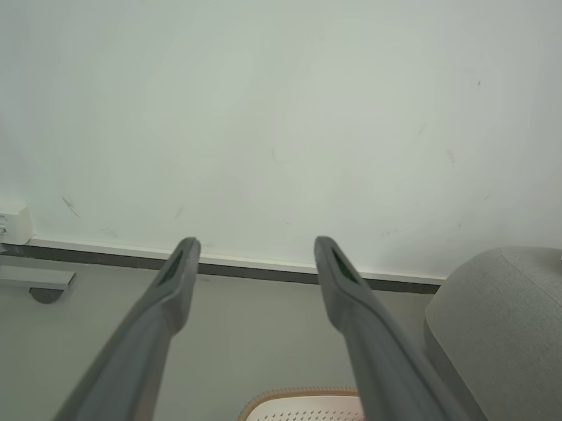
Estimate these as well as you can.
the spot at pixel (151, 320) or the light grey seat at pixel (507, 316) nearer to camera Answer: the spot at pixel (151, 320)
